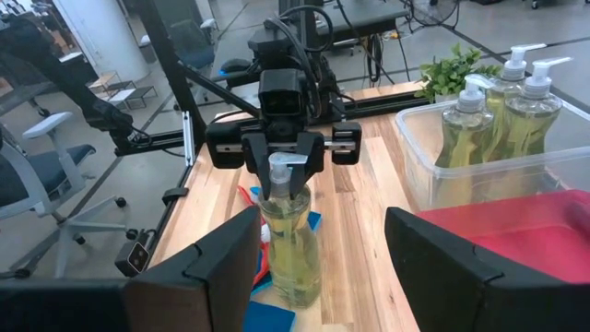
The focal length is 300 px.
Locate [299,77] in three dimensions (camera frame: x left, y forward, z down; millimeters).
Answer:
(-5, 338, -100)

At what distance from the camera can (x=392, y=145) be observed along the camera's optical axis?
0.69 meters

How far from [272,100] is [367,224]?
0.31 m

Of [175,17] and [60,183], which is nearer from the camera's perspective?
[60,183]

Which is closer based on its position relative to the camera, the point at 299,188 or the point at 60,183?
the point at 299,188

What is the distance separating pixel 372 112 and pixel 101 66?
3.71 metres

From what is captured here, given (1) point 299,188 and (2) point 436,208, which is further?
(2) point 436,208

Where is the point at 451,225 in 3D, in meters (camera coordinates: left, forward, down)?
(-0.242, 0.459, 0.091)

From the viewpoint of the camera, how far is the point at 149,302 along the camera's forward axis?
1.57 inches

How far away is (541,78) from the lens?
36.8 cm

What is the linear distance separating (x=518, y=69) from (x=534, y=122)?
3.20 inches

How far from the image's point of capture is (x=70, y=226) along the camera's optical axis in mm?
1586

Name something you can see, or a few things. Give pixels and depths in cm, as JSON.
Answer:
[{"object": "bottle", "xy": [289, 242], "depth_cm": 35.2}]

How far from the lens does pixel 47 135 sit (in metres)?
1.39

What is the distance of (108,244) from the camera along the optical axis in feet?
5.43

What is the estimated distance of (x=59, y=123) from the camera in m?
1.33

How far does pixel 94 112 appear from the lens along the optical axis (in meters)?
0.79

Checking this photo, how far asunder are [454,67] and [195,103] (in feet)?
2.09
